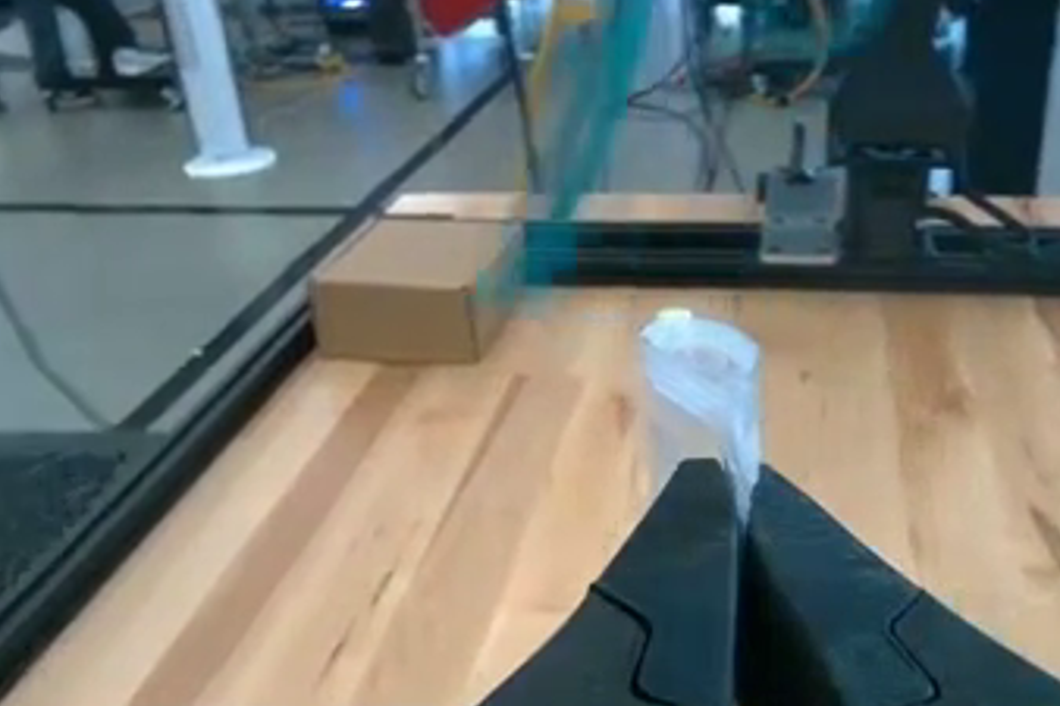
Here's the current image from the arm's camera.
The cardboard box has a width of 121 millimetres.
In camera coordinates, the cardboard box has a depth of 609 millimetres.
